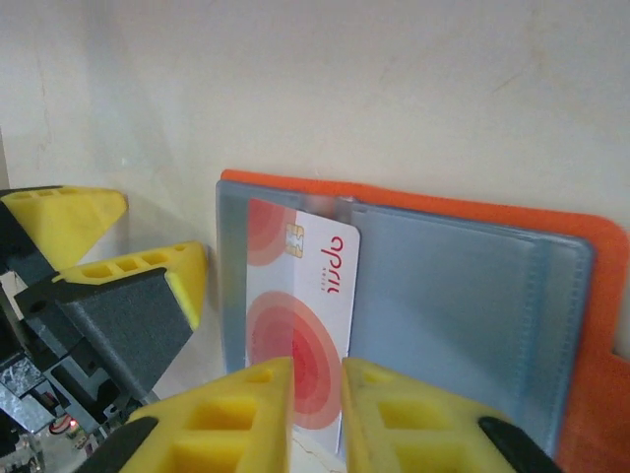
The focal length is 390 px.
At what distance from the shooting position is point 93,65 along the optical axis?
254 mm

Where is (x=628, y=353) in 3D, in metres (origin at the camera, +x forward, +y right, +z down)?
(0.085, 0.070, 0.026)

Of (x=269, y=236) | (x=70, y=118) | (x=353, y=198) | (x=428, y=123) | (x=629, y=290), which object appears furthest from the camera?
(x=70, y=118)

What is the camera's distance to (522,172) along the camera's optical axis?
93 mm

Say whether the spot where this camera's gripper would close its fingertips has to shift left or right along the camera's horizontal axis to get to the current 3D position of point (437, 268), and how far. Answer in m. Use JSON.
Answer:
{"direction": "right", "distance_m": 0.033}

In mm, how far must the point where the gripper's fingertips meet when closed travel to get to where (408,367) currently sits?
36

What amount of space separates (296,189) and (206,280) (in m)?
0.088

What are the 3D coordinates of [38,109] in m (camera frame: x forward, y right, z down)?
(0.354, -0.254, -0.117)

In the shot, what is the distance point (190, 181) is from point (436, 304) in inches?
5.49

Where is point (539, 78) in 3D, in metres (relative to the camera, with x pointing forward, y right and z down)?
(0.087, 0.052, -0.036)

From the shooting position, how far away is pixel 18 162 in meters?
0.451

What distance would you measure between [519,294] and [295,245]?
0.243 ft

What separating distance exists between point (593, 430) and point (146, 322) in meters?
0.147

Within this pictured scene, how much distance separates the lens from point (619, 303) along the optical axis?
0.273 feet

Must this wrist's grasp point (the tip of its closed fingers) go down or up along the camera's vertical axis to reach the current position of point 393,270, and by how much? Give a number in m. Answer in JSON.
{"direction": "up", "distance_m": 0.024}

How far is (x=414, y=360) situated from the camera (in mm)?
115

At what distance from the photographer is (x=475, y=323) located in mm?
101

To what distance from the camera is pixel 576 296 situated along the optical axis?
8.5 centimetres

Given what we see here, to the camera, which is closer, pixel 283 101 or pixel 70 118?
pixel 283 101

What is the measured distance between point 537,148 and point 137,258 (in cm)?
15.0

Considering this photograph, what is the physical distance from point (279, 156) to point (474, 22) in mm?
79

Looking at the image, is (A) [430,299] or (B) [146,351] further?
(B) [146,351]

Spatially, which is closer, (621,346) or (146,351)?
(621,346)

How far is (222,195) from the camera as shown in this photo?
167 millimetres

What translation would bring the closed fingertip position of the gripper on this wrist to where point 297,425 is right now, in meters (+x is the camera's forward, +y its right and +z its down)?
(0.066, -0.008, 0.045)

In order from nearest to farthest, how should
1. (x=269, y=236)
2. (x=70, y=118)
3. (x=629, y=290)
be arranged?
(x=629, y=290) → (x=269, y=236) → (x=70, y=118)

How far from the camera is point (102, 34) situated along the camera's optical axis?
0.237 metres
